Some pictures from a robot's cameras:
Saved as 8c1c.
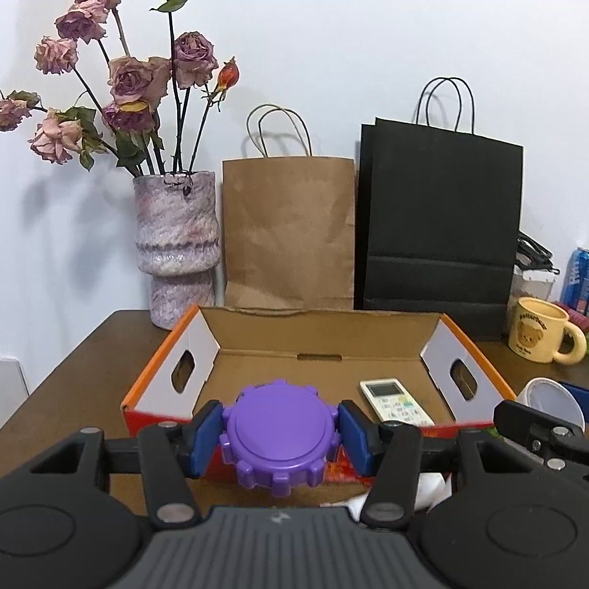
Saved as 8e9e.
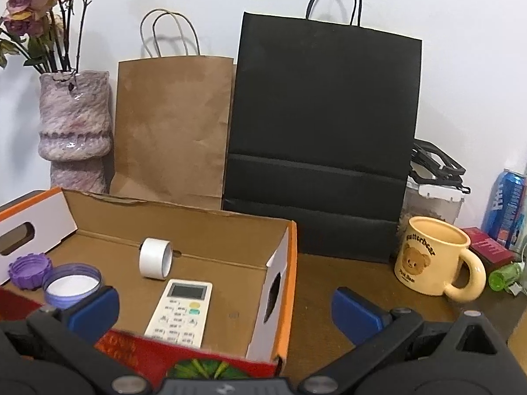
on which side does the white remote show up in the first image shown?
right
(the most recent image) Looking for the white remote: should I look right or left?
left
